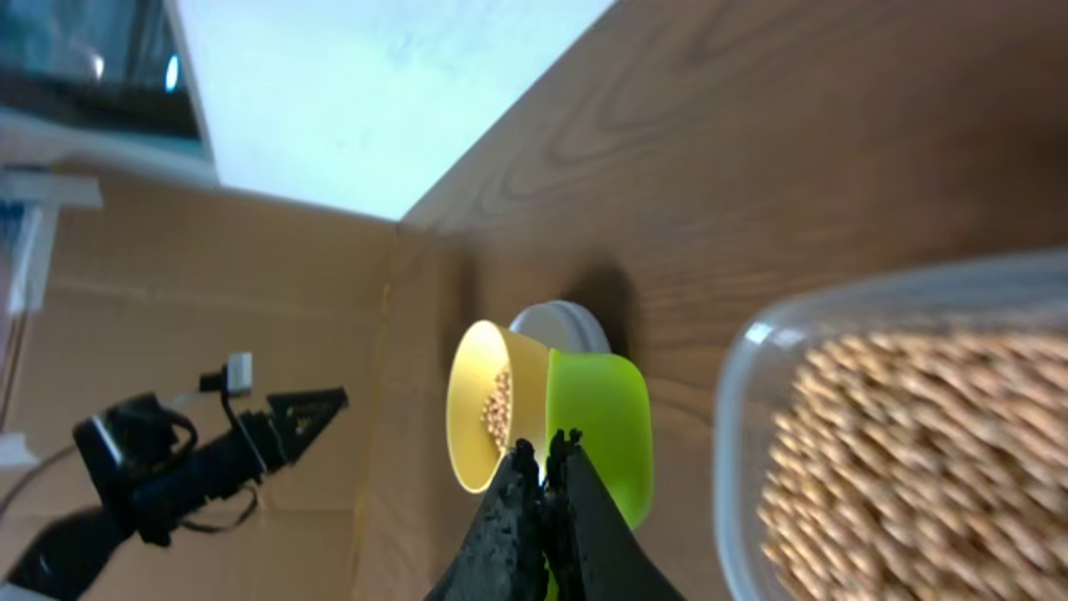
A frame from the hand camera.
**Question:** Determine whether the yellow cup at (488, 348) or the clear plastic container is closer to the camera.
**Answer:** the clear plastic container

